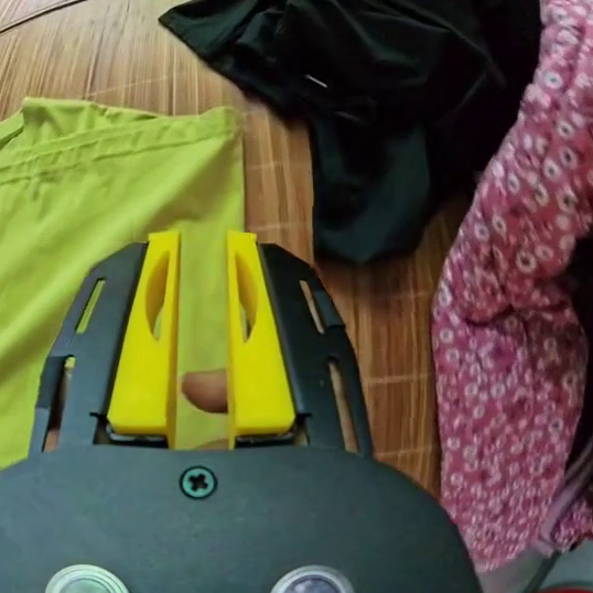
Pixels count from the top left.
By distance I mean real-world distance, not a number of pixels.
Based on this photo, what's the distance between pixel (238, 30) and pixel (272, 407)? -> 31.0 centimetres
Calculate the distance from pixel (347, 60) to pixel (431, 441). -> 30.1 centimetres
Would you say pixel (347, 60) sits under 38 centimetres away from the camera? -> yes
